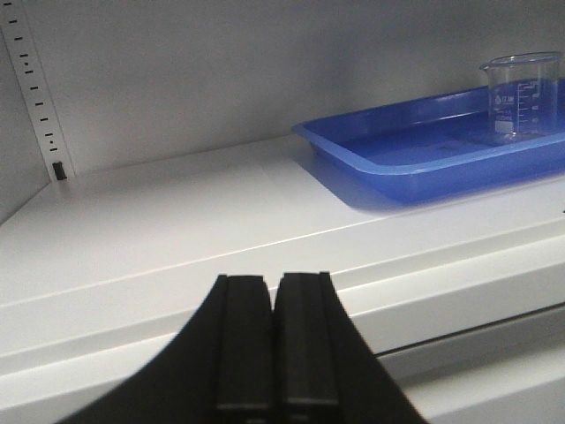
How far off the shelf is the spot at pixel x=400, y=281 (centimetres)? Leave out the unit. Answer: 0.0
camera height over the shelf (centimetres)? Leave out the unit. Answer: 12.4
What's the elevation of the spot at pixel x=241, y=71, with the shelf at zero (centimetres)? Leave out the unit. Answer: 9.5
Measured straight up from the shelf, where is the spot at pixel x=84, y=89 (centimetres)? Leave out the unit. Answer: 10.7
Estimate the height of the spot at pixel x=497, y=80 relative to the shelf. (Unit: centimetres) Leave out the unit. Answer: 5.5
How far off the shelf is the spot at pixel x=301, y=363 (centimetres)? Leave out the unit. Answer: 7.0
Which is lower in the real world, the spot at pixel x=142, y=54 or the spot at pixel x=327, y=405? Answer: spot at pixel x=327, y=405
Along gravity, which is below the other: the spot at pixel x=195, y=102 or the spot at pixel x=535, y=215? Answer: spot at pixel x=535, y=215
